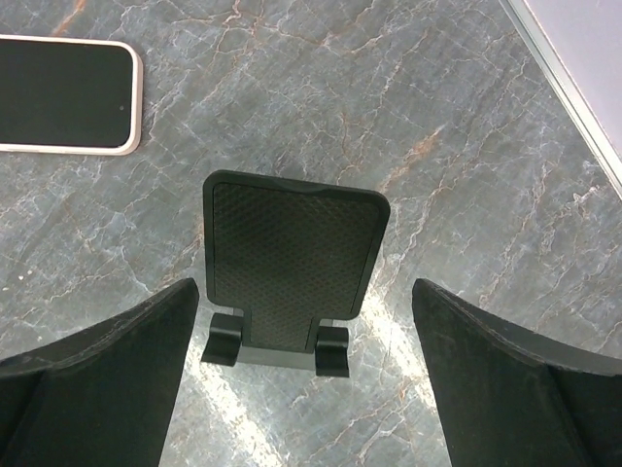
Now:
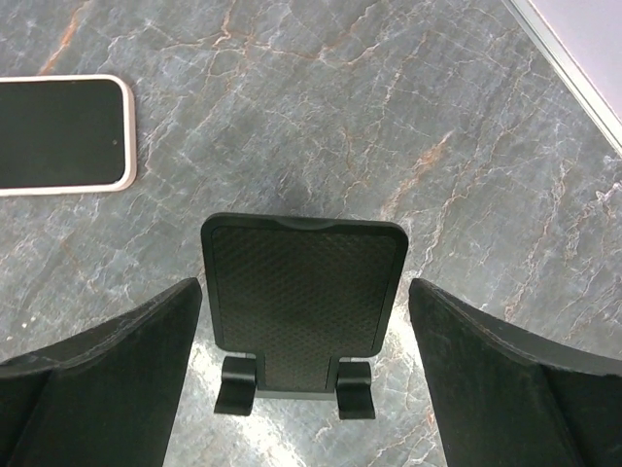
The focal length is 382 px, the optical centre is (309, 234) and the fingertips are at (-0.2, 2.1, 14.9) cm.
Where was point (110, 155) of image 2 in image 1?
[116, 119]
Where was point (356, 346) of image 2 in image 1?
[336, 308]
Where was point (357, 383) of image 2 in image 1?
[334, 346]
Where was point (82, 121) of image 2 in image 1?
[91, 84]
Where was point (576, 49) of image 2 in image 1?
[569, 60]
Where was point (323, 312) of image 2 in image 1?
[309, 272]
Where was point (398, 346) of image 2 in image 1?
[377, 325]
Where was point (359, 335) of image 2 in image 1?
[339, 297]
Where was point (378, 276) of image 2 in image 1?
[361, 241]
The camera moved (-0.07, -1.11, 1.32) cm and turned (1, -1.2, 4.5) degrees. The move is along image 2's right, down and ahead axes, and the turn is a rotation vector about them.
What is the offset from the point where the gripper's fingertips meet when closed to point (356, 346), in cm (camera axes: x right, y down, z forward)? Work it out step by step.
Match in image 1: (336, 308)
Lens distortion: small
Corrected for the turn = (336, 308) rotated by (-1, 1.2, -4.5) degrees = (350, 312)
Parallax in y = 312 - 346 = -34 px
Pixels from centre = 312 - 234 = 78 px
Depth = (focal length · move down - pixels from centre · move ahead) / parallax = (382 · (-1.11) - 78 · 1.32) / (-34) = (-424.02 - 102.96) / (-34) = -526.98 / (-34) = 15.5 cm
Right of the camera = (x - centre x) · depth / focal length = (356 - 309) · 15.5 / 382 = 1.9 cm
Down from the camera = (y - centre y) · depth / focal length = (346 - 234) · 15.5 / 382 = 4.5 cm
Offset = (right, down, depth) - fingertips = (1.9, 4.5, 15.5) - (-0.2, 2.1, 14.9) = (2.1, 2.4, 0.6) cm
Is that point where the fingertips would close? no
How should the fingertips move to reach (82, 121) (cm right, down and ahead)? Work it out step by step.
Match in image 1: (91, 84)
Lens distortion: small
Corrected for the turn = (91, 84) rotated by (-1, 1.2, -4.5) degrees = (92, 110)
Parallax in y = 110 - 121 = -11 px
Pixels from centre = 110 - 234 = -124 px
Depth = (focal length · move down - pixels from centre · move ahead) / parallax = (382 · (-1.11) - (-124) · 1.32) / (-11) = (-424.02 - (-163.68)) / (-11) = -260.34 / (-11) = 23.7 cm
Right of the camera ≈ -14.3 cm
Down from the camera ≈ -7.1 cm
Offset = (right, down, depth) - fingertips = (-14.3, -7.1, 23.7) - (-0.2, 2.1, 14.9) = (-14.1, -9.2, 8.8) cm
Is that point where the fingertips would close? no
